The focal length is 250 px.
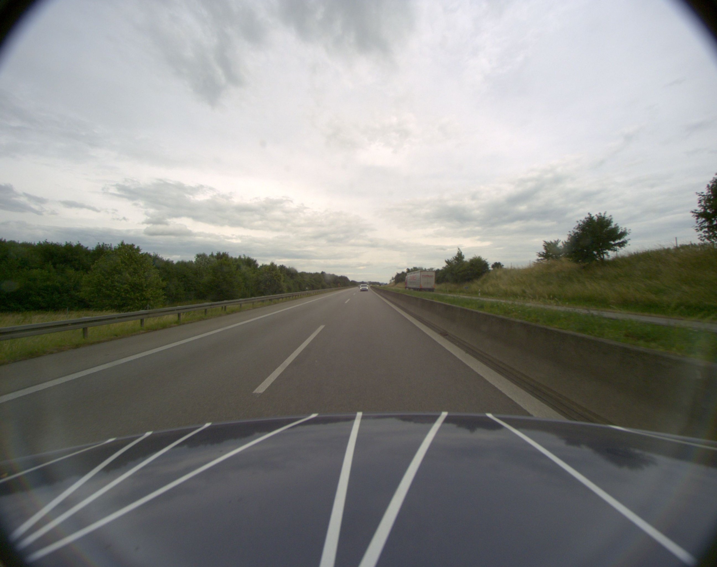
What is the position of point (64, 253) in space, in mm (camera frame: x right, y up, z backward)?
(-48695, 5457, -41449)

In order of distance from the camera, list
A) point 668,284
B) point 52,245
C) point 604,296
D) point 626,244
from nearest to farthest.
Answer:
point 668,284, point 604,296, point 626,244, point 52,245

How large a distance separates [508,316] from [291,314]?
11.3 meters

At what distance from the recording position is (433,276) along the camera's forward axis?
41.2m

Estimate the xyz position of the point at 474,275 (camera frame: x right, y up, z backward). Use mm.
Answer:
(23718, 2134, -52072)

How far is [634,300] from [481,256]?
3841cm

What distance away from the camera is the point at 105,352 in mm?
6809

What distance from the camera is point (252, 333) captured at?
8985 millimetres

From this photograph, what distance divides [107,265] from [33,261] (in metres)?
35.8

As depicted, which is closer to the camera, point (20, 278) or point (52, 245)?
point (20, 278)

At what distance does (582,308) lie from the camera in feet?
59.1

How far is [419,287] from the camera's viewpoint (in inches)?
1748

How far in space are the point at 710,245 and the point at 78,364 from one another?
3554 cm

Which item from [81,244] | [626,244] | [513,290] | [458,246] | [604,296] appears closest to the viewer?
[604,296]

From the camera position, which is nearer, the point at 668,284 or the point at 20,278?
the point at 668,284

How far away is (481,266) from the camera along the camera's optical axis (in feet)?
167

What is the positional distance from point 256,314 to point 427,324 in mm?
10298

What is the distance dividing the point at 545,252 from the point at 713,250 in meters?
22.8

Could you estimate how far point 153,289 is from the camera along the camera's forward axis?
857 inches

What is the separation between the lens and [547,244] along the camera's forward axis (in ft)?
129

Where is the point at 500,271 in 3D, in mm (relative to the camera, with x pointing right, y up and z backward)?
(24705, 2544, -44236)

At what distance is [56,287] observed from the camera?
33.6m

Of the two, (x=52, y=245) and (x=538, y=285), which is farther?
(x=52, y=245)
